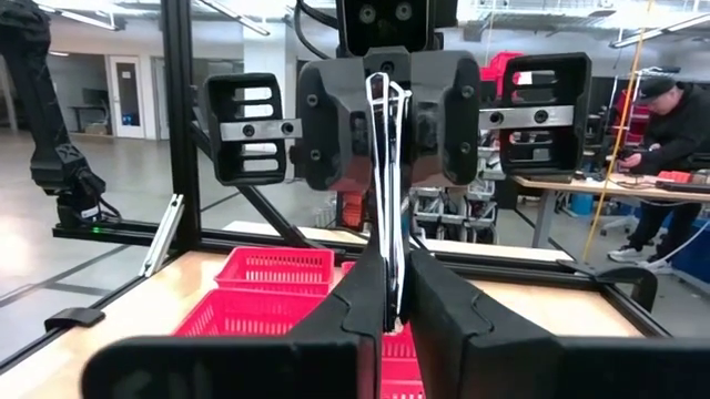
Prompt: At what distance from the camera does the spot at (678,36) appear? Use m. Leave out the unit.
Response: 3.991

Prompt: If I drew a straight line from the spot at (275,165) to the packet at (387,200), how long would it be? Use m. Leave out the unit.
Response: 0.100

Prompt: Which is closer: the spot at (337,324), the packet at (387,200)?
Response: spot at (337,324)

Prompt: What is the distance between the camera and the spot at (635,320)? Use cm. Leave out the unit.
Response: 50.3

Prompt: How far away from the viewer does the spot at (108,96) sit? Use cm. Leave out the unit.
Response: 467.9

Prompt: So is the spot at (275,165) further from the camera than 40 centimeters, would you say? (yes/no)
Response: No.

